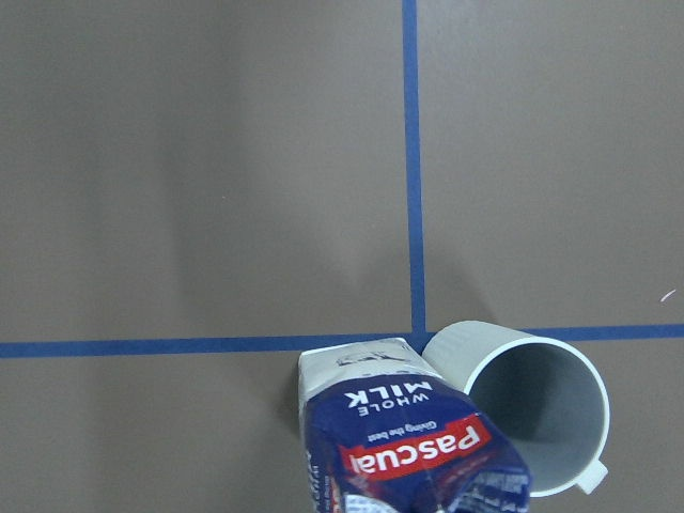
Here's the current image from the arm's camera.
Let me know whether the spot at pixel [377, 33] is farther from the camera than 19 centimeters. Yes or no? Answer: Yes
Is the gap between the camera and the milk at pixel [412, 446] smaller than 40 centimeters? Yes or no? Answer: Yes
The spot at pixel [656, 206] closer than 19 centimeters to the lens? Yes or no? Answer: No
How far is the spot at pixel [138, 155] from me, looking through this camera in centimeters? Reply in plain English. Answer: The depth of the spot at pixel [138, 155] is 31.3 centimeters.
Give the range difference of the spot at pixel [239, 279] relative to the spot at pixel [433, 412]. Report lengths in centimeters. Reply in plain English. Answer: Compared with the spot at pixel [433, 412], the spot at pixel [239, 279] is farther from the lens by 13.5 centimeters.
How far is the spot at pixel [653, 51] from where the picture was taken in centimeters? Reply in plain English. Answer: Judging by eye, the spot at pixel [653, 51] is 34.4 centimeters from the camera.
